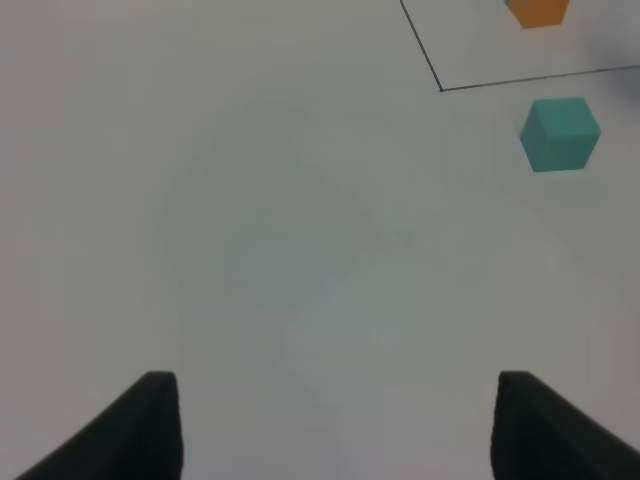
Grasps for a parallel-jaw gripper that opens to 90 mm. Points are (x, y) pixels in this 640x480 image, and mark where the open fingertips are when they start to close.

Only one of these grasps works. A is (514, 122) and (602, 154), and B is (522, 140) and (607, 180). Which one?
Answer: A

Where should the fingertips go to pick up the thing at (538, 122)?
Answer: [[513, 141], [600, 146]]

